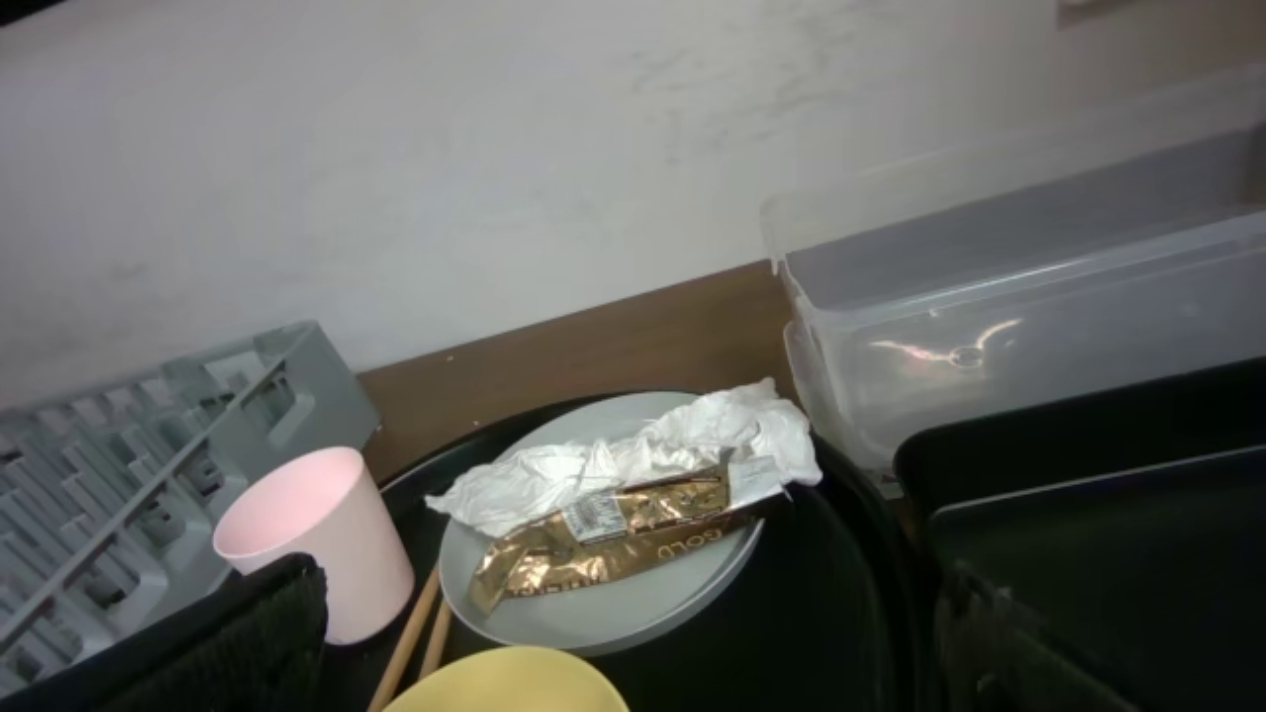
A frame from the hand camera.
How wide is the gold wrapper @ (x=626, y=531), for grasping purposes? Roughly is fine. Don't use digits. forty-three millimetres
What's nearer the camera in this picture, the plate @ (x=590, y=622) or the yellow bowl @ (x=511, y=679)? the yellow bowl
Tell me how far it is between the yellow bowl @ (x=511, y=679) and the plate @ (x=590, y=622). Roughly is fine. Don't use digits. seventy-two millimetres
